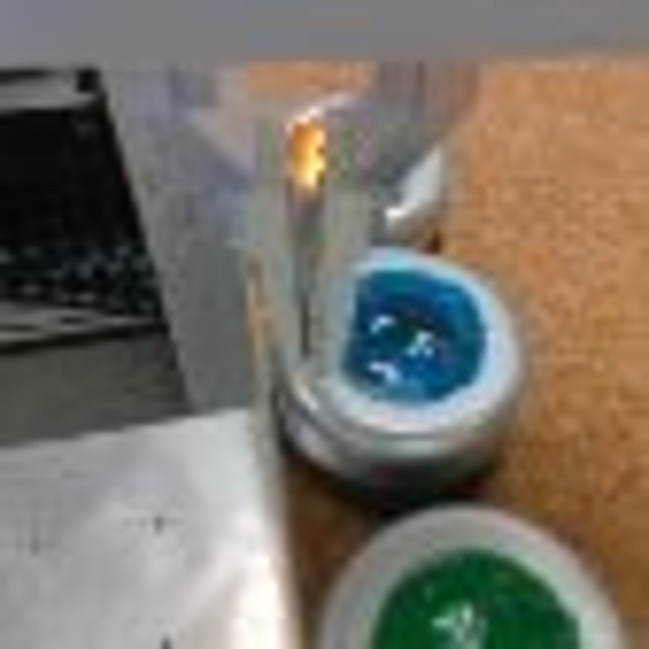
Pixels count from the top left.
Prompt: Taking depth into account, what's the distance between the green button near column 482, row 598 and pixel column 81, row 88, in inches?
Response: My estimate is 56.8 inches.

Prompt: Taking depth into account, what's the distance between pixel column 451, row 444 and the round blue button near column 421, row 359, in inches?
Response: My estimate is 0.9 inches.

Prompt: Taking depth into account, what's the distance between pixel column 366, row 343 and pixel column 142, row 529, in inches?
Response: My estimate is 21.3 inches.

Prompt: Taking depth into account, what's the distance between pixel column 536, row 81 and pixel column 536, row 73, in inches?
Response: My estimate is 0.2 inches.

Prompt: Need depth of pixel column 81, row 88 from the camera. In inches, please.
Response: I'd say 57.0 inches.

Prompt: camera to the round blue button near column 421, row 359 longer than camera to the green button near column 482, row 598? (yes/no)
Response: Yes

